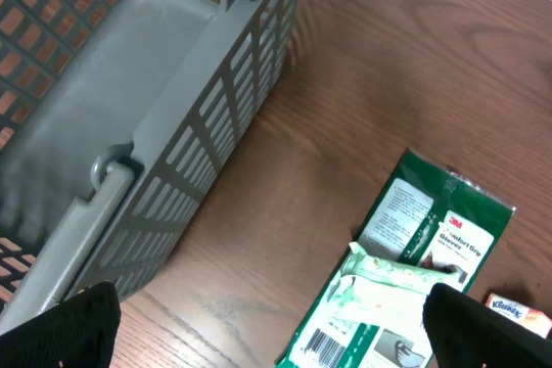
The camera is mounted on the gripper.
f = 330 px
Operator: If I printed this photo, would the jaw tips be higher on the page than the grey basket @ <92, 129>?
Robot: no
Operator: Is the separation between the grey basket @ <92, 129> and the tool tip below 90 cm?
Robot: yes
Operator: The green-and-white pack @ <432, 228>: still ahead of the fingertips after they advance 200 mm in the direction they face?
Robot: yes
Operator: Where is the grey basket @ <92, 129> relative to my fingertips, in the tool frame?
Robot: 21.5 cm to the left; 4.5 cm down; 32.0 cm forward
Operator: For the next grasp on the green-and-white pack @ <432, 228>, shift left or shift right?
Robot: right
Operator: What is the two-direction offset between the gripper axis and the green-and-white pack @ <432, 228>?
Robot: 18.8 cm to the right; 14.0 cm down
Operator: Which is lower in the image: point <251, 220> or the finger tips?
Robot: the finger tips
